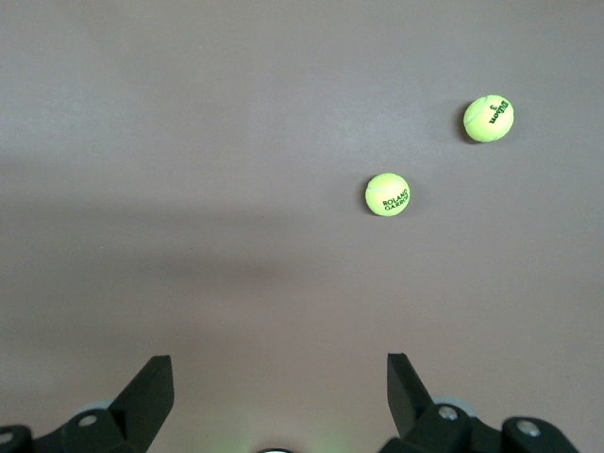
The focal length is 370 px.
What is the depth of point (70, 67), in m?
0.591
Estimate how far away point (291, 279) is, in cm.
64.4
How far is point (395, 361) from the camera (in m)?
0.144
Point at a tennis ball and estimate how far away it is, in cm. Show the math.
Location: (489, 115)
Endpoints: (488, 95), (488, 142)
Size in pixels = 142 − 95 = 47 px
Physical size ≈ 6.7 cm
Depth = focal length × physical size ÷ size in pixels = 370 × 6.7 ÷ 47 = 52.7 cm
